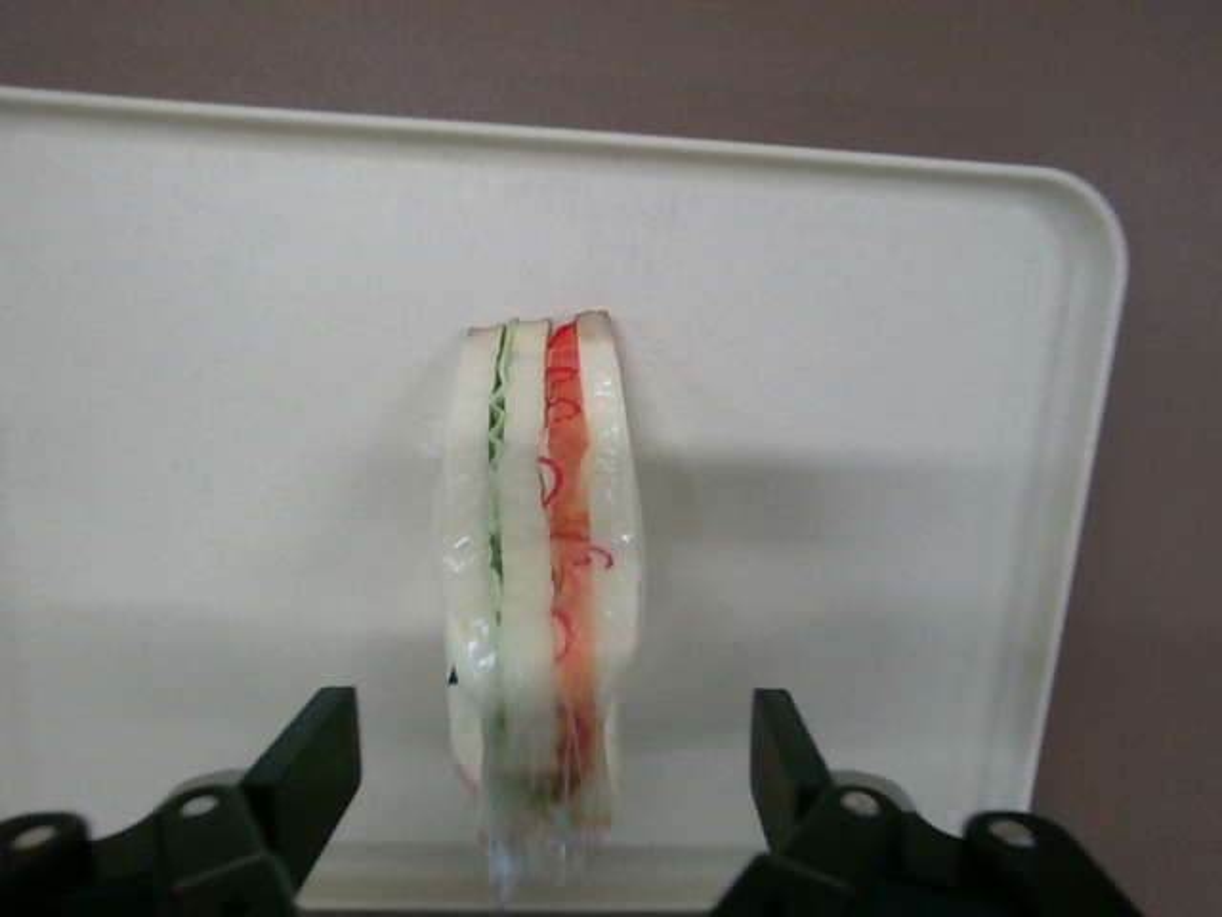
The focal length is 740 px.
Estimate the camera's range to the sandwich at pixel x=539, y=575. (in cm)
17.8
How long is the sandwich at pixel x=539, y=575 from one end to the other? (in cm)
14.5
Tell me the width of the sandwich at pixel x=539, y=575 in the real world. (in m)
0.047
